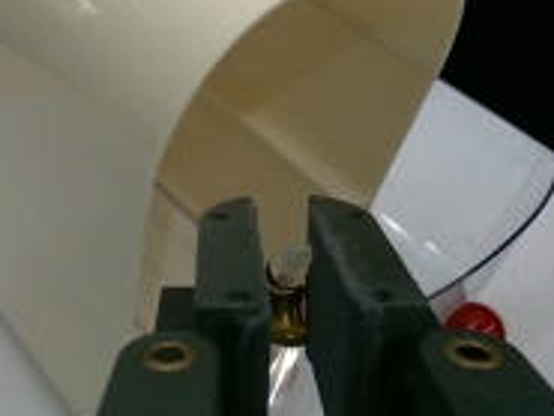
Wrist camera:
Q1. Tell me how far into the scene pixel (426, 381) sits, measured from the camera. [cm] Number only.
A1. 7.2

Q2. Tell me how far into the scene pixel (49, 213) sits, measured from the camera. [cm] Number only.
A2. 20.4

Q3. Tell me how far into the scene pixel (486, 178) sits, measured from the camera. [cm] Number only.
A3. 23.6

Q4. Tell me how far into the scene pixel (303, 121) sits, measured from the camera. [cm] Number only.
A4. 28.1

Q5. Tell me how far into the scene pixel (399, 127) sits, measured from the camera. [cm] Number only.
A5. 24.8

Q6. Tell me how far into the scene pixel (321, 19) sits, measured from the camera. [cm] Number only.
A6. 25.7

